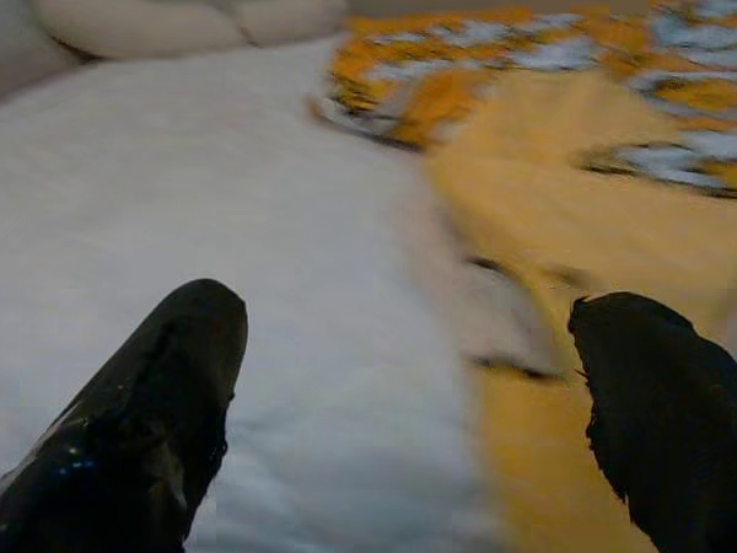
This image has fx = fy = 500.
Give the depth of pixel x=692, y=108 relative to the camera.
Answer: 580 mm
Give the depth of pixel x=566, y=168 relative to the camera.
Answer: 387 mm
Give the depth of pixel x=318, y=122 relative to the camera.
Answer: 726 mm
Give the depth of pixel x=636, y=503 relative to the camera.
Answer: 79 mm
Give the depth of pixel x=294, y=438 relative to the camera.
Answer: 316 mm
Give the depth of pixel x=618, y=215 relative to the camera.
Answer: 315 mm
